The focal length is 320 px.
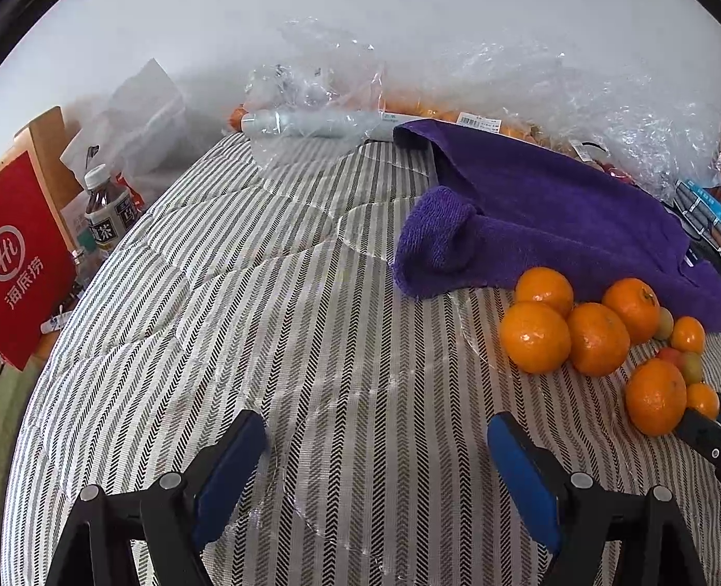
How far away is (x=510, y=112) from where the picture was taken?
37.0cm

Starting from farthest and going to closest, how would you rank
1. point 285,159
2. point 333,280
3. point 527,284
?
point 285,159
point 333,280
point 527,284

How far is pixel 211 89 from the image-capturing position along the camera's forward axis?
1.378 feet

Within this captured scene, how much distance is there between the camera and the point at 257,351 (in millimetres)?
140

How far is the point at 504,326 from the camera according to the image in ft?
0.45

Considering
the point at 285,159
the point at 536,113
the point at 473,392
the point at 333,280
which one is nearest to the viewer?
the point at 473,392

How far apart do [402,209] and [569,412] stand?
174mm

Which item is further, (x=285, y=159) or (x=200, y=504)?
(x=285, y=159)

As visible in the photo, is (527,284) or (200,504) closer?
(200,504)

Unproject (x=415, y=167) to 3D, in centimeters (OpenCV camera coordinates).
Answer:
(5.2, -12.3, 29.0)

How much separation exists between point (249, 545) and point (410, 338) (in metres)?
0.11

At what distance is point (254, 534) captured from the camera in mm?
83

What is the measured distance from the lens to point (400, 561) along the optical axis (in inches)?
3.10

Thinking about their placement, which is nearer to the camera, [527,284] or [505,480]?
[505,480]

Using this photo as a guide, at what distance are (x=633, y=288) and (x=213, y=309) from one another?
240 mm

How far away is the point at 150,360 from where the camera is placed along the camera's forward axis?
5.16 inches

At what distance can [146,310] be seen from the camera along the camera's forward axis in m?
0.15

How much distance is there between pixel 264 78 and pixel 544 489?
1.241 ft

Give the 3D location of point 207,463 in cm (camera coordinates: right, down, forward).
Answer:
(-4.5, 4.7, 7.4)

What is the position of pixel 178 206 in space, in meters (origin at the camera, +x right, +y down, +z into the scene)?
(-0.156, -0.078, 0.236)

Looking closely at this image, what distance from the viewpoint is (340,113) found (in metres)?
0.28

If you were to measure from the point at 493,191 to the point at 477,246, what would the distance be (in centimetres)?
12.9

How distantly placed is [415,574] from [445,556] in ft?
0.04
